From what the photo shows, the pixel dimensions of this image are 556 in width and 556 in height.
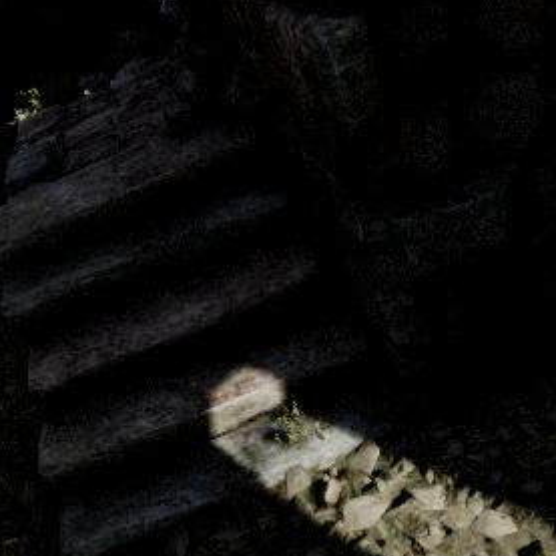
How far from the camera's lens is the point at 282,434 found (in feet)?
13.6

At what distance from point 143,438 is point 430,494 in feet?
5.97

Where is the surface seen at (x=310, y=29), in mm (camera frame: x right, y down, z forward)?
(107, -987, 2861)

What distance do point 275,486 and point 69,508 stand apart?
1.47 m

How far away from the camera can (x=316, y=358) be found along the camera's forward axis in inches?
166

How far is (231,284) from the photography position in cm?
460

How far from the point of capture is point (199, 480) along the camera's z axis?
4.01 m

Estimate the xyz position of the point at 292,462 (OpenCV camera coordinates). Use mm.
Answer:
(82, 1167, 3930)

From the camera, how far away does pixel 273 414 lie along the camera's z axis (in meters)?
4.29

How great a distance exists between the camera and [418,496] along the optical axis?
139 inches

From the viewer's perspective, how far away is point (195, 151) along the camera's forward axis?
504 centimetres

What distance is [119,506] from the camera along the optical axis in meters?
4.01

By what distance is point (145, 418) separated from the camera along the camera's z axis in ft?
13.6

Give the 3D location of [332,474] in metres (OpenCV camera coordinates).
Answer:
(0.32, 1.21, 3.84)

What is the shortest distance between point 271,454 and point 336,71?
232 cm
